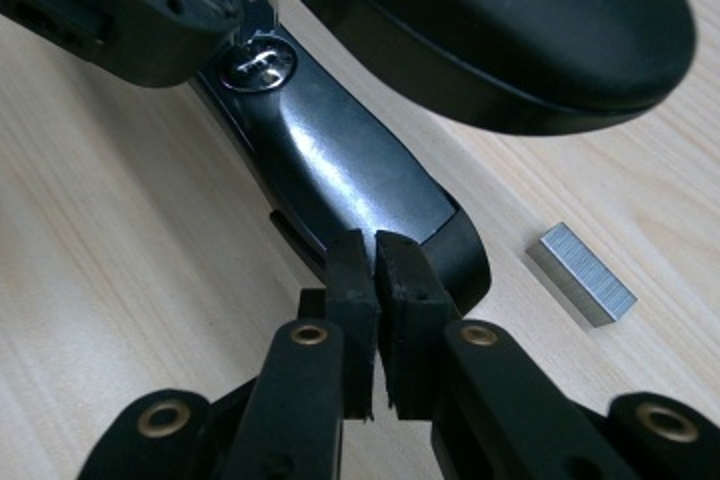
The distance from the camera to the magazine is 14 cm.
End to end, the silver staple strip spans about 3 cm.
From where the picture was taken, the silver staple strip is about 14 cm away.
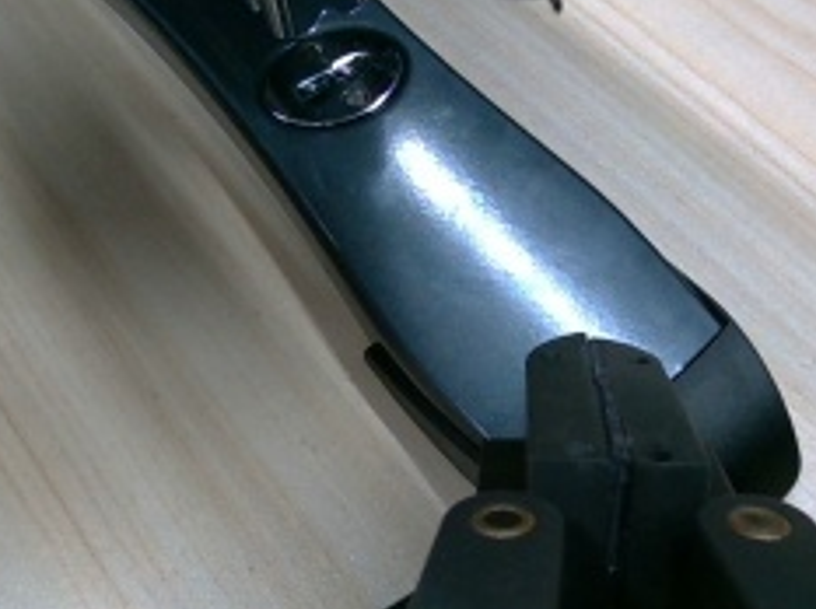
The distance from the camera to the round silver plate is 14 cm.
